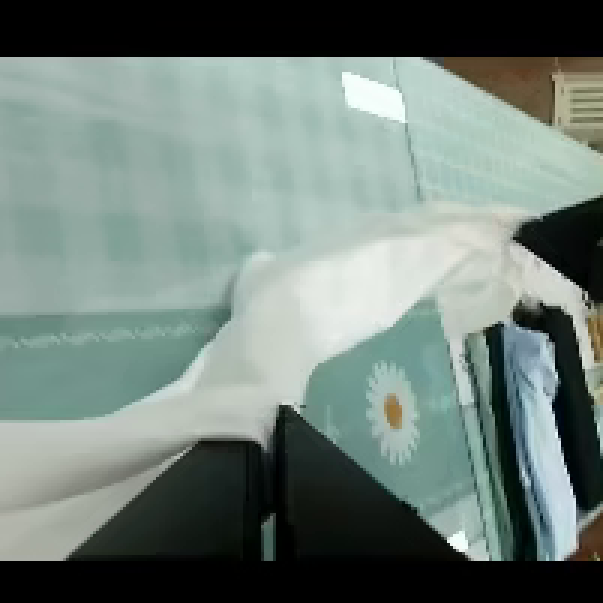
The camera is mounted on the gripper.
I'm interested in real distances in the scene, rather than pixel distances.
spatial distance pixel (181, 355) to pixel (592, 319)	1237 millimetres
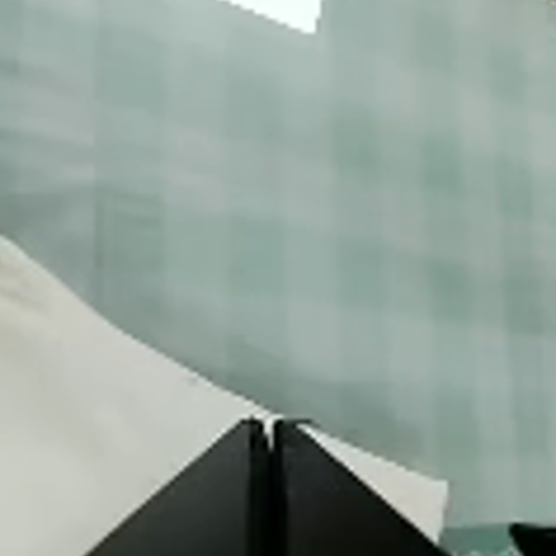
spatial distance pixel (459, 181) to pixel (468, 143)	30 millimetres
